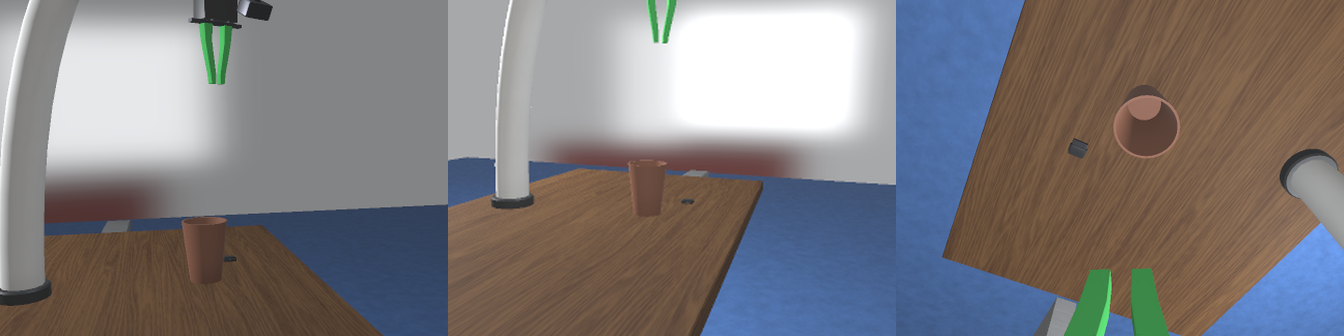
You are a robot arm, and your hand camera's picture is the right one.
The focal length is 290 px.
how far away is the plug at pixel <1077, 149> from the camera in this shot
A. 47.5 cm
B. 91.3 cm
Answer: A
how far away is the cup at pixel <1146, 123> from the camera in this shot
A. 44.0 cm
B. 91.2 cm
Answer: A
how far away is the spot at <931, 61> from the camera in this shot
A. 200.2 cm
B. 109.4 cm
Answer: B
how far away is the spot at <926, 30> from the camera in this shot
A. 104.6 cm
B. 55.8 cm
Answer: A
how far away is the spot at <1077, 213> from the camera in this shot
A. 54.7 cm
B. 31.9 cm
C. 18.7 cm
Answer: A
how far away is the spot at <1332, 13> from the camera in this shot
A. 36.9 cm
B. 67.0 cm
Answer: A
